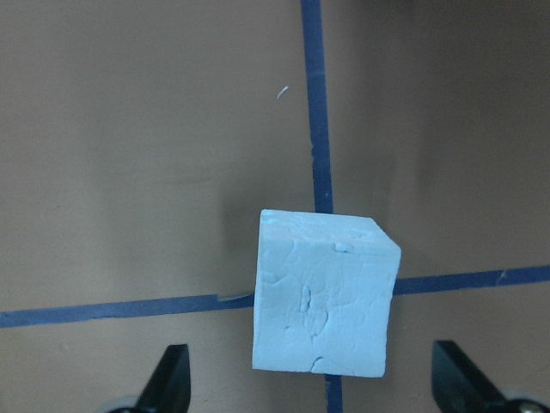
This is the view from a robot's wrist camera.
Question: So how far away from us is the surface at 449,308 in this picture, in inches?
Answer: 9.2

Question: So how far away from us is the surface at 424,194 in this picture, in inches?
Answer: 8.7

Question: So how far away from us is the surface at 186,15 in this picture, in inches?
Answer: 7.9

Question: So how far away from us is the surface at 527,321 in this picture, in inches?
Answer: 9.3

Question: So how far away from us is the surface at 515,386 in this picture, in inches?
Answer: 9.7

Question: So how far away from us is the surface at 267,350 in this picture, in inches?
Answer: 6.8

